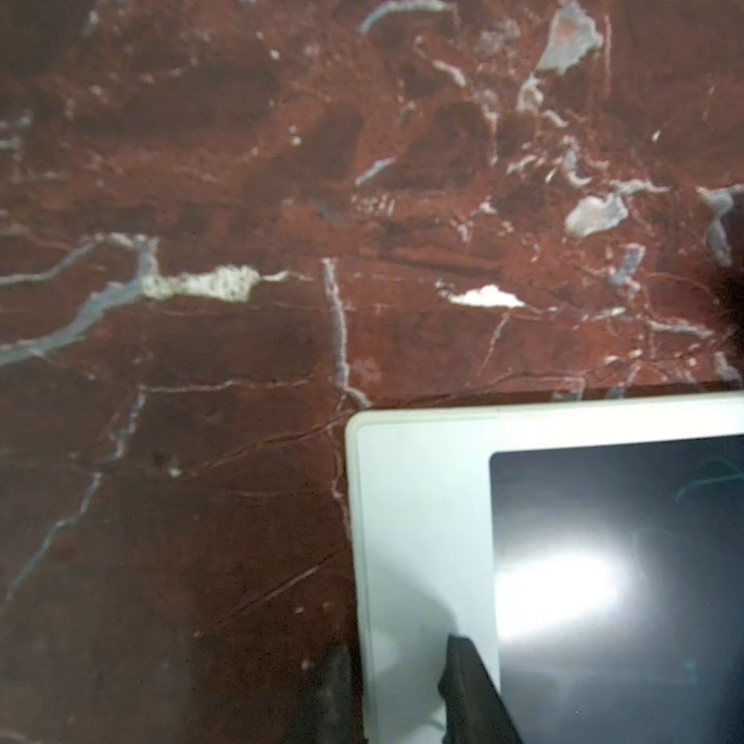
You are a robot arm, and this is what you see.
The left/right gap between the gripper fingers and the white-framed tablet seen at (x=451, y=472) measures 11mm to the right.
To face the white-framed tablet seen at (x=451, y=472) head-on, the arm should shift in its camera frame up.
The fingertips would draw even with the white-framed tablet seen at (x=451, y=472) after a forward move of 15mm.
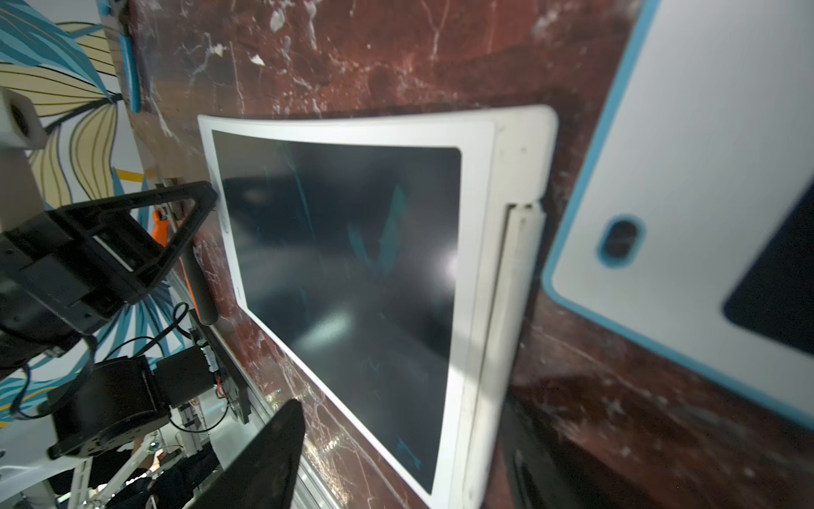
The left/right gap between the gripper fingers and the white-framed tablet seen at (x=383, y=218) measures 8mm to the left.
To face the white-framed tablet seen at (x=383, y=218) head-on, the arm should shift in its camera frame up.
The fingertips would draw even with the white-framed tablet seen at (x=383, y=218) after a forward move of 39mm.
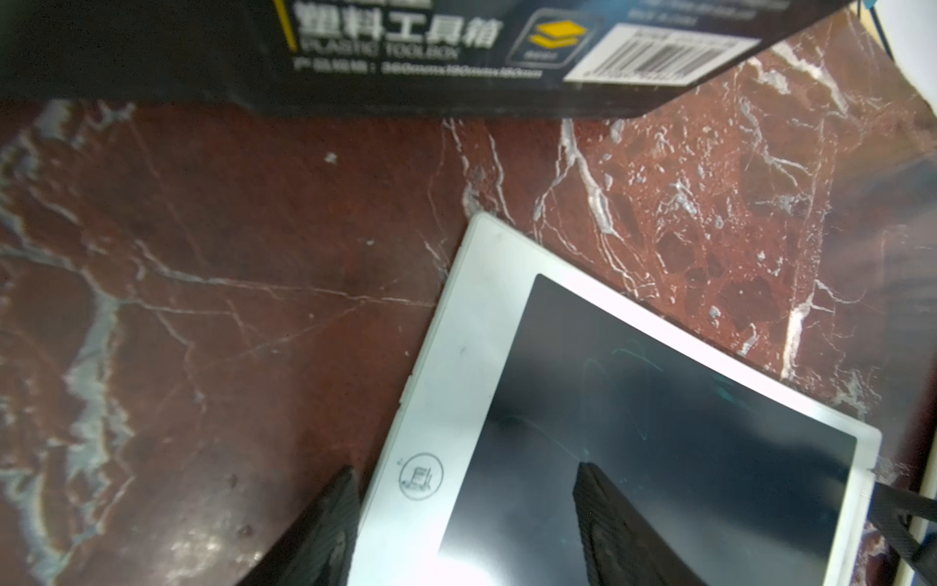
The left/right gap between the gripper fingers and the white-framed tablet seen at (x=737, y=462) measures 121mm to the right.
The fingertips would draw even with the white-framed tablet seen at (x=737, y=462) after a forward move of 36mm.
